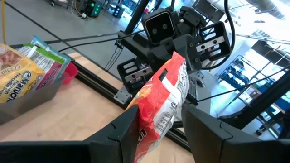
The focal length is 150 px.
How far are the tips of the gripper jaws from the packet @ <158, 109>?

0.3 centimeters

